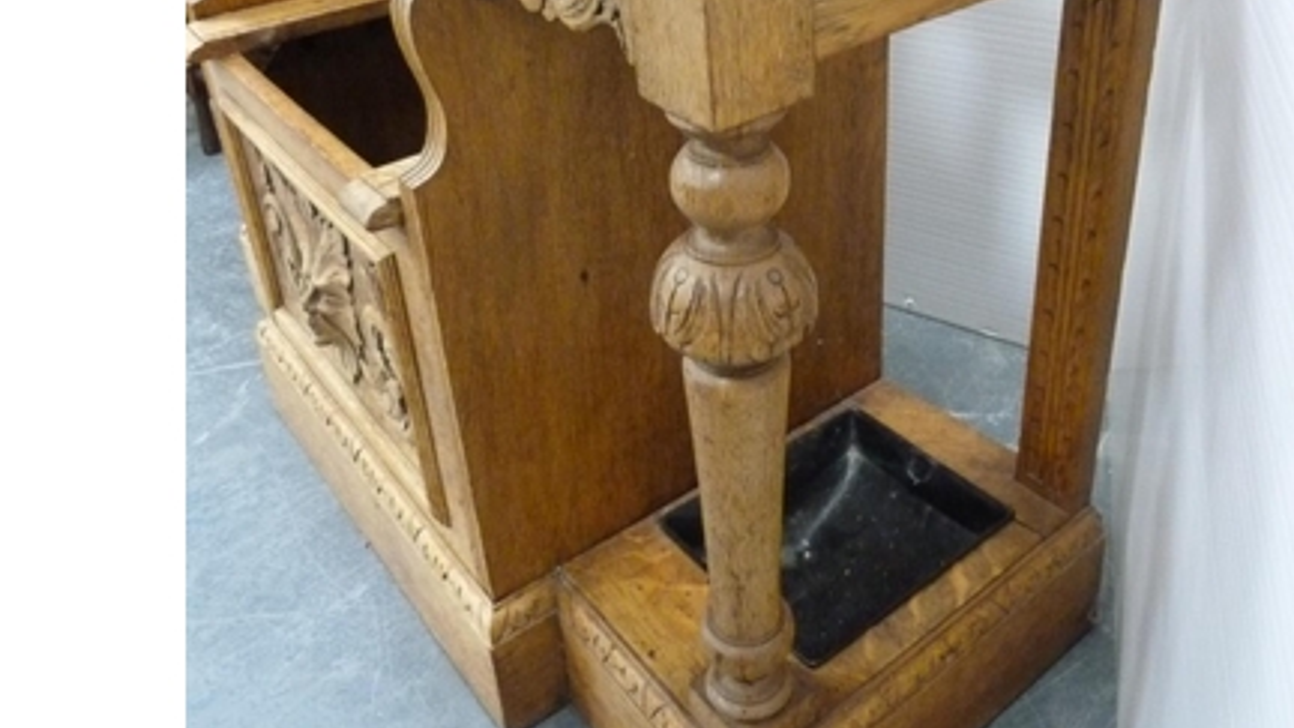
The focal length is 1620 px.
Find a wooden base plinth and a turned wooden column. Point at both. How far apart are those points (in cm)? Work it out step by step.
Wooden base plinth: at (423, 552), depth ≈ 143.0 cm
Turned wooden column: at (735, 396), depth ≈ 103.1 cm
Offset in the image plane ≈ 33.9 cm
Depth offset = 143.0 - 103.1 = 39.9 cm
Total distance = √(offset in the image plane² + depth offset²) = √(33.9² + 39.9²) = 52.4 cm
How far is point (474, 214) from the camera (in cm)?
120.2
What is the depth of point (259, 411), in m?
1.829
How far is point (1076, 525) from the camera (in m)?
1.373
